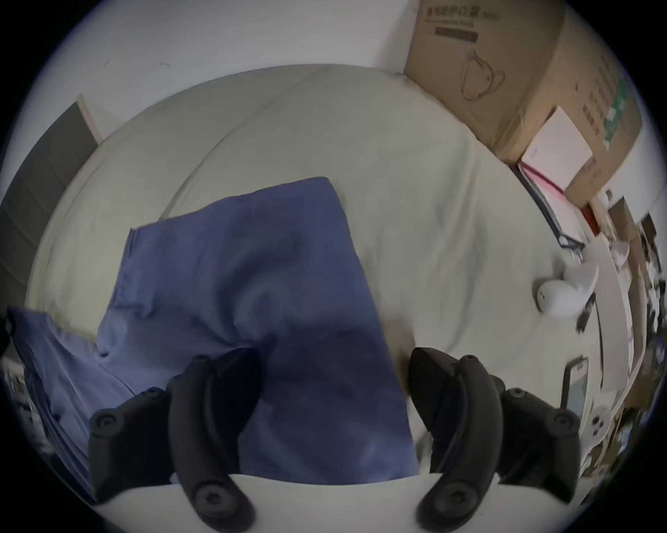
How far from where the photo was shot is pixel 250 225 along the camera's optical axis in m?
0.11

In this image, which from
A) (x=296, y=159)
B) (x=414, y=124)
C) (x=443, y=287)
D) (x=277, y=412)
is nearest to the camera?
(x=277, y=412)

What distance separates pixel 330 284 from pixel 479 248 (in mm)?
116

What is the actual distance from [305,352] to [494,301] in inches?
5.05

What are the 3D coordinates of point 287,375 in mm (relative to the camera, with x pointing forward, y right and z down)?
(91, -24, 57)

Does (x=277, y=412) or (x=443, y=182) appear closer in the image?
(x=277, y=412)

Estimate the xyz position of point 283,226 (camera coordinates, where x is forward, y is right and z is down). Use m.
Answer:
(0.115, -0.030, -0.024)

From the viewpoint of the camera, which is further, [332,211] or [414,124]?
[414,124]

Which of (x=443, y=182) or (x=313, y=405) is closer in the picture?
(x=313, y=405)

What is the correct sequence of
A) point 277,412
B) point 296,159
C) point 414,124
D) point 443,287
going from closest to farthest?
point 277,412 < point 443,287 < point 296,159 < point 414,124

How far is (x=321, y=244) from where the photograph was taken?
4.44 inches

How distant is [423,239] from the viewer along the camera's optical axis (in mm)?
118

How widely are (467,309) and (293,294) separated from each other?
104mm

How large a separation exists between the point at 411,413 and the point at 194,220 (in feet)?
0.61

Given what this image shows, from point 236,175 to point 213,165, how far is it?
0.03 m

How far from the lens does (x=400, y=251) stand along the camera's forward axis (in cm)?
11.4

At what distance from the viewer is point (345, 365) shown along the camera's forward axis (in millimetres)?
88

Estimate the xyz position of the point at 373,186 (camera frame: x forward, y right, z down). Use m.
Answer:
(0.133, 0.029, -0.058)

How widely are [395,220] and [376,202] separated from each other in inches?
0.73

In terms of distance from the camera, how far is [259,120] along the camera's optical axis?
0.17 meters

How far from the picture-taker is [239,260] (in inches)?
4.15

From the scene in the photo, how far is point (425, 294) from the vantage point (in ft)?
0.34

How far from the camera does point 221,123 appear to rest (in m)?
0.17
